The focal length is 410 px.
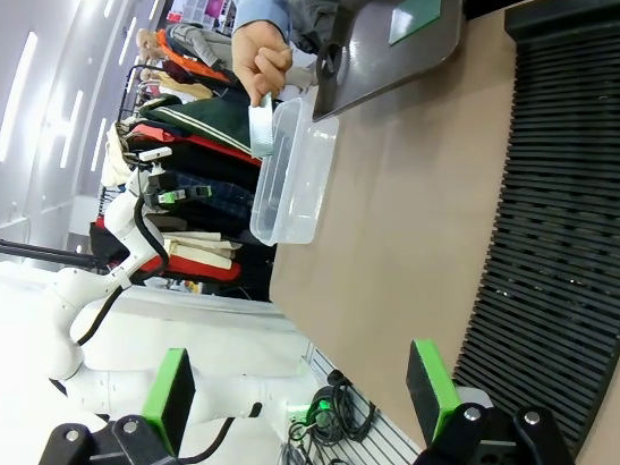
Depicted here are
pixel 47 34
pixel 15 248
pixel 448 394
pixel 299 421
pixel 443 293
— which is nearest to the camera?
pixel 448 394

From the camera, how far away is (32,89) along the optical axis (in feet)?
9.793

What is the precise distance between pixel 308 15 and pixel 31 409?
247.9 centimetres

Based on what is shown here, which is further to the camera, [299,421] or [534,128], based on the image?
[299,421]

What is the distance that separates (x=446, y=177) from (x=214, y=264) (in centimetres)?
175.6

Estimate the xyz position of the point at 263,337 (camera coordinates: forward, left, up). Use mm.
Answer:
(2102, 243, -554)

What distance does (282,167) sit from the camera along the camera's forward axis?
0.990 m

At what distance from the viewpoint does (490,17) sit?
0.475m

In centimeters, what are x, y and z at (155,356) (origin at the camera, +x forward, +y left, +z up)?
(189.6, 77.4, -62.7)

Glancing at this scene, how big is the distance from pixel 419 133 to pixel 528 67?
9.10 inches

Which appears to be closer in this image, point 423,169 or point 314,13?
point 423,169

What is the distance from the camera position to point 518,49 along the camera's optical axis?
0.399m

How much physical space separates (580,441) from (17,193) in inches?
170.27

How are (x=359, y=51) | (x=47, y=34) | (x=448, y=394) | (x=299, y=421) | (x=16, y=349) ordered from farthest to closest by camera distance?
1. (x=47, y=34)
2. (x=16, y=349)
3. (x=299, y=421)
4. (x=359, y=51)
5. (x=448, y=394)

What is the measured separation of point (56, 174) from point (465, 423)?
560.4 centimetres

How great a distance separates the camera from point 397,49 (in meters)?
0.582

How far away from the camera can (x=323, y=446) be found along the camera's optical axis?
2.946ft

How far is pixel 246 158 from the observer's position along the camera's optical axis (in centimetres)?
198.6

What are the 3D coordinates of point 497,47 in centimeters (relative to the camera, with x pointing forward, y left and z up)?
(46.1, -24.8, 24.3)

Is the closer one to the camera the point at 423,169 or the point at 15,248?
the point at 423,169

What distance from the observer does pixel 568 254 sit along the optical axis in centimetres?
31.9

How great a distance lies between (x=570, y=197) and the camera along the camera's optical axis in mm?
324

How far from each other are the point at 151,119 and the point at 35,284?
1.068 m
